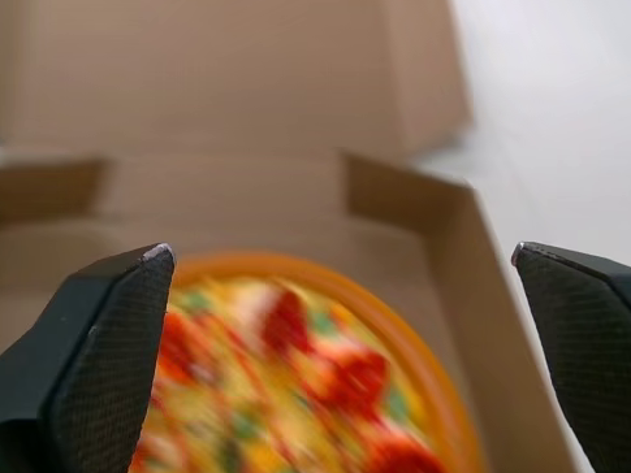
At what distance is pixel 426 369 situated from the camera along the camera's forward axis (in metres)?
0.21

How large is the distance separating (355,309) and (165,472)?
0.09 meters

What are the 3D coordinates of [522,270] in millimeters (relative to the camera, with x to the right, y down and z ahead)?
(42, 7, 104)

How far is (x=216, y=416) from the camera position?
188mm

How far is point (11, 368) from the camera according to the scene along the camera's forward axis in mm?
61

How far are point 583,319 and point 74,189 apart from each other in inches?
8.55

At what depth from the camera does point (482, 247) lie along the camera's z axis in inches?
9.00

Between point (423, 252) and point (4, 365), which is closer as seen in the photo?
point (4, 365)

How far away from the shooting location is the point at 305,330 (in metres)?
0.21

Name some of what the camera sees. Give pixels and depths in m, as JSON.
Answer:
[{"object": "pizza", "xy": [307, 419], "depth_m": 0.193}]

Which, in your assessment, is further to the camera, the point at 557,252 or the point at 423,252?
the point at 423,252

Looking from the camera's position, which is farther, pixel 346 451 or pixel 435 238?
pixel 435 238

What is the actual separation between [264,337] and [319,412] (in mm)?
35

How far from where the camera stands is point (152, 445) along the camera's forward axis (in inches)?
7.05

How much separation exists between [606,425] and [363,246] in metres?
0.19

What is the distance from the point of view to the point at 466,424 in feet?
0.68

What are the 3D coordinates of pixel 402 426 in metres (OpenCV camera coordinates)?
(0.033, 0.072, 0.197)

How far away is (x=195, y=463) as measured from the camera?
0.588 feet
